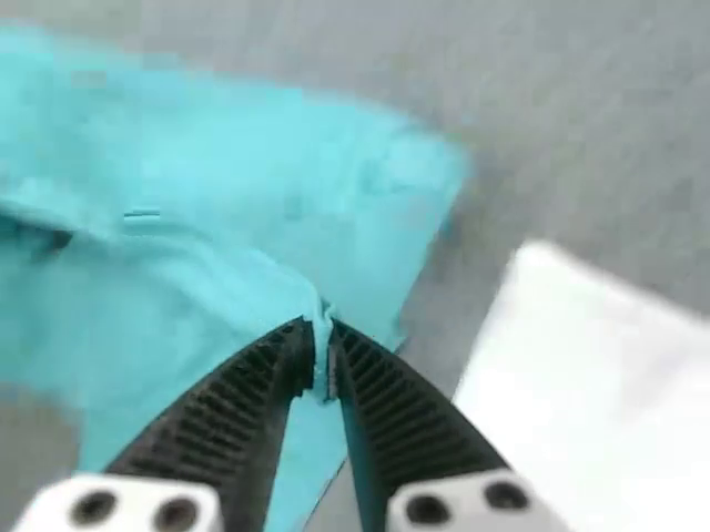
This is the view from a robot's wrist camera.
- the teal shirt @ [221, 212] distance from viewpoint: 0.244 metres.
- point [297, 334] vs the white shirt @ [598, 378] nearer camera: Point [297, 334].
- the teal shirt @ [221, 212] distance from the white shirt @ [598, 378]: 0.210 metres.
- point-to-point distance point [676, 57]–point [59, 386]: 0.371 metres.
- point [520, 397] distance from lens: 0.257 metres.
- sensor-to-point [67, 19] distance: 0.246 metres.
- point [101, 279]/point [425, 453] farther from lens: Point [101, 279].
